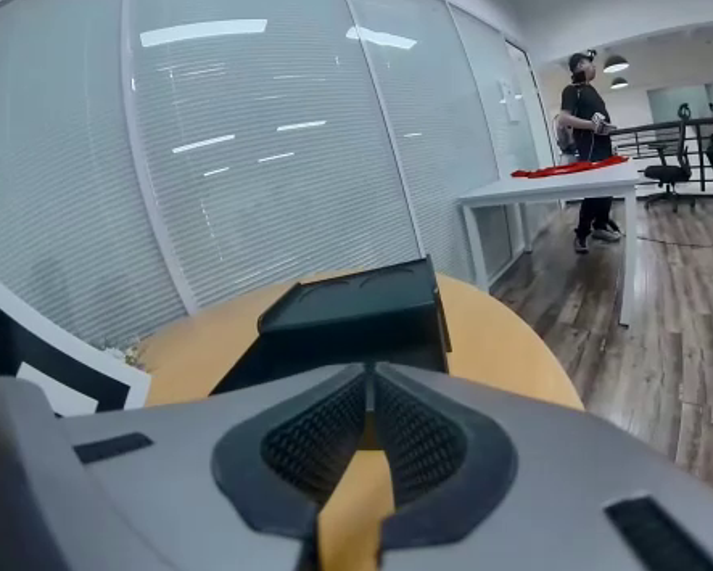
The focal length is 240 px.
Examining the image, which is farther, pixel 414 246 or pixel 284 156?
pixel 414 246

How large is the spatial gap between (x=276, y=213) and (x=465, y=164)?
1.279 meters

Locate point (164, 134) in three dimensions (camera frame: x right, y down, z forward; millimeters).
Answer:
(-670, -491, 613)

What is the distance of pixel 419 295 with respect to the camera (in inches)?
10.95

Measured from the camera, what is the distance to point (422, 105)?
113.6 cm

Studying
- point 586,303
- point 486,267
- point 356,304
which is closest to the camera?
point 356,304

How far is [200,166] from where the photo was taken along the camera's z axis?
2.314 feet

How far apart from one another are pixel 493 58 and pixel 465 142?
1.306m

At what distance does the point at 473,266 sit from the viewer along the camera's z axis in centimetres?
158.7

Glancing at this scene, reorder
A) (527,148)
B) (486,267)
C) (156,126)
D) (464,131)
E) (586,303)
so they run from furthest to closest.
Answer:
1. (527,148)
2. (486,267)
3. (464,131)
4. (586,303)
5. (156,126)

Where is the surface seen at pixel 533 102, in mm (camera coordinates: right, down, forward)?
(2241, -2231, 2083)

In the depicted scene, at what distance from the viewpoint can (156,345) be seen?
571 mm

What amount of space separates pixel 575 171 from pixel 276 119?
5.602ft

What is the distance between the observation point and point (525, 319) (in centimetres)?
126.6

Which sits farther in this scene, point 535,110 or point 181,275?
point 535,110

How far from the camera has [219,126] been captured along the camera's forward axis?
701 mm

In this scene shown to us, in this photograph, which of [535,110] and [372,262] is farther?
[535,110]

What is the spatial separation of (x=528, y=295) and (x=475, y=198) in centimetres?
76.4

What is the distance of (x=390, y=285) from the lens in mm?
328

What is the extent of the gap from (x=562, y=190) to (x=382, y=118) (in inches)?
37.16

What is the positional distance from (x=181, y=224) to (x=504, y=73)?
9.824 feet

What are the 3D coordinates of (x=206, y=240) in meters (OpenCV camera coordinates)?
(-0.526, -0.144, 0.771)

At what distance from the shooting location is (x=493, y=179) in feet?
5.280
